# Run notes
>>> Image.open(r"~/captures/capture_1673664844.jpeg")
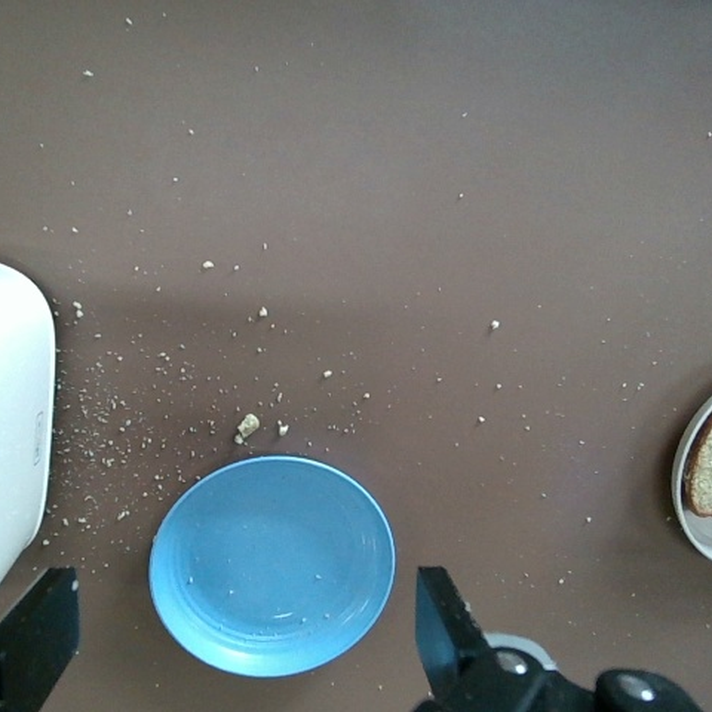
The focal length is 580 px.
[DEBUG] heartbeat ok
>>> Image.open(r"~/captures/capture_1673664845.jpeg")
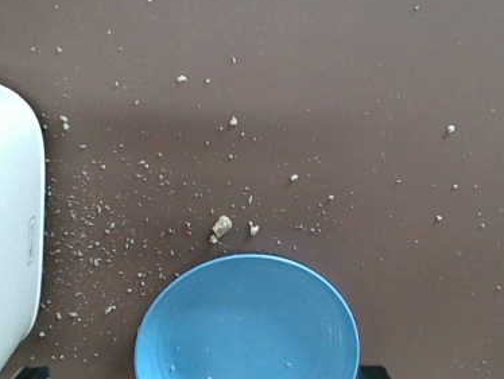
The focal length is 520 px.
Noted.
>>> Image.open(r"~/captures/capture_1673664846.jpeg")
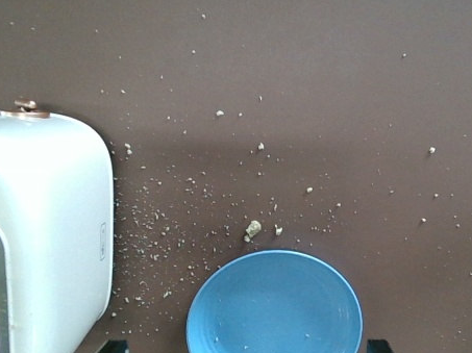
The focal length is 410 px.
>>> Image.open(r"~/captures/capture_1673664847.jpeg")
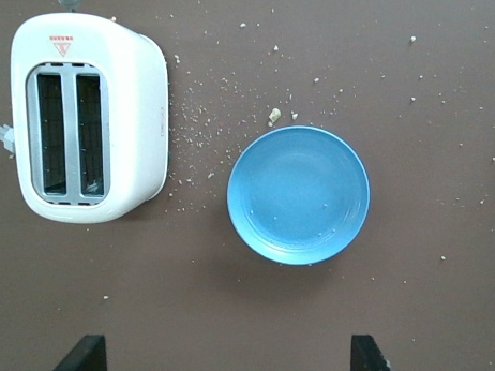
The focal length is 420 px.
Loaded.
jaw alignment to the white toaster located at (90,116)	Left: 17 cm; up: 11 cm.
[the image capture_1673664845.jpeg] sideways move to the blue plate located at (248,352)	Right: 2 cm.
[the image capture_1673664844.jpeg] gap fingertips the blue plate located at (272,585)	34 cm.
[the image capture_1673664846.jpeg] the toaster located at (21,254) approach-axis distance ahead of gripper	11 cm.
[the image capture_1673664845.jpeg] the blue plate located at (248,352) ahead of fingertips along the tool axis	30 cm.
